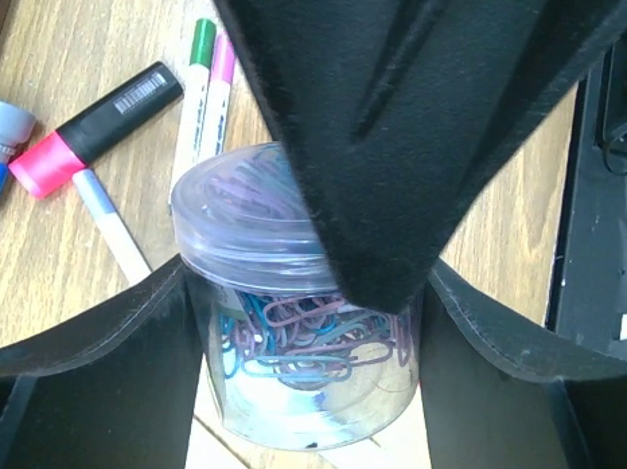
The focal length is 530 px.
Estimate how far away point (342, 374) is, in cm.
10.6
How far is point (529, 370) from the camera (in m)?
0.064
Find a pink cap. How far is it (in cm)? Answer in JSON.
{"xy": [49, 164], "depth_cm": 29.7}
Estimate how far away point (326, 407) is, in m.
0.107
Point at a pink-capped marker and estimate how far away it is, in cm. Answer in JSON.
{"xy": [213, 137], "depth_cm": 32.3}
